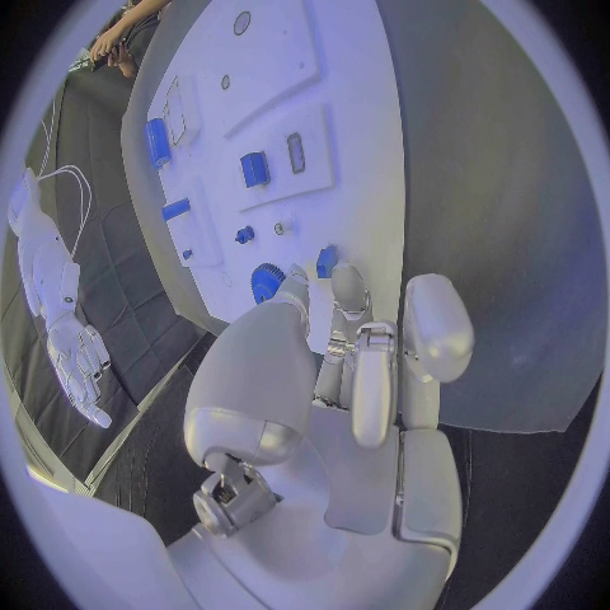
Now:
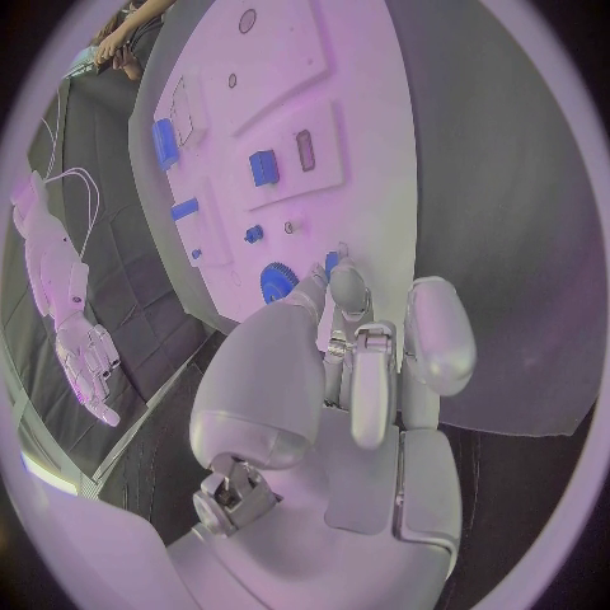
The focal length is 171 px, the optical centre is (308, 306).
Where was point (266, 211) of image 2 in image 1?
[256, 212]
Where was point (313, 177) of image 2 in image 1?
[303, 179]
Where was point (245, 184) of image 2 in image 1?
[237, 185]
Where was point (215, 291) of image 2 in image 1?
[206, 292]
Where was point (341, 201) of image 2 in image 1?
[330, 203]
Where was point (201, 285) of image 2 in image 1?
[192, 286]
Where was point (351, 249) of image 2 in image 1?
[340, 252]
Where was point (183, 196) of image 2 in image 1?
[175, 196]
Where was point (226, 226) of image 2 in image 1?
[217, 227]
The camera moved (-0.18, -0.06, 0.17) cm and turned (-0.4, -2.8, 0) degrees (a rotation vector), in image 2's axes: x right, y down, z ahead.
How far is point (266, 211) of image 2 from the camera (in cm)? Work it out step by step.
Match in image 1: (256, 212)
Lens distortion: too large to triangulate
Estimated depth ≈ 16.3 cm
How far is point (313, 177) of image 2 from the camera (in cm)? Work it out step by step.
Match in image 1: (303, 179)
Lens distortion: too large to triangulate
Estimated depth ≈ 11.7 cm
